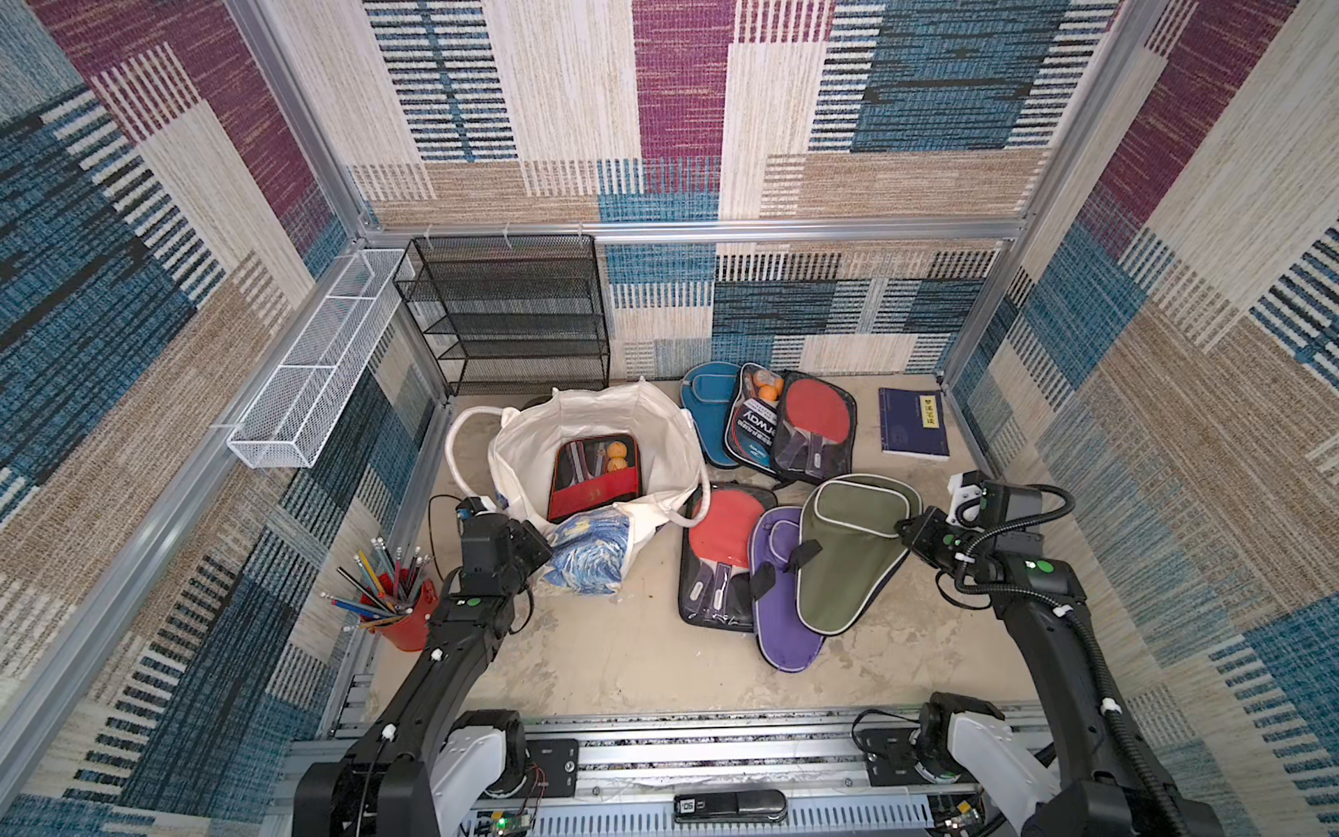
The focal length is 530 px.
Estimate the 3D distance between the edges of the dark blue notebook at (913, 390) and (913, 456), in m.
0.167
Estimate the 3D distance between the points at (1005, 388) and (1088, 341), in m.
0.227
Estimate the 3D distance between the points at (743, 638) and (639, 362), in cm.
64.5
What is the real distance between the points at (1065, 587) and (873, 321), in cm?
73.7
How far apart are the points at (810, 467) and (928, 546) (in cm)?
31.8
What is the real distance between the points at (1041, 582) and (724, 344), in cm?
78.5
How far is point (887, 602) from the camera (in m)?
0.898
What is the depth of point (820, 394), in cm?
116.3
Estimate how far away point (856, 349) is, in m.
1.221
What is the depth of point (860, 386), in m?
1.223
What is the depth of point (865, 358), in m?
1.237
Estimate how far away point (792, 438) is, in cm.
107.2
